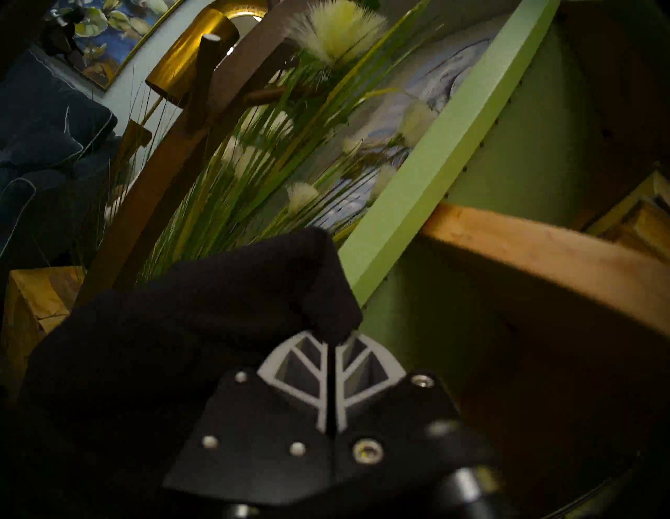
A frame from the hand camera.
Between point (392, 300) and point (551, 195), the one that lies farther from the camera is point (551, 195).
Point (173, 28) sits 118.6 cm from the camera.
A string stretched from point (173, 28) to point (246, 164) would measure 159.0 cm.
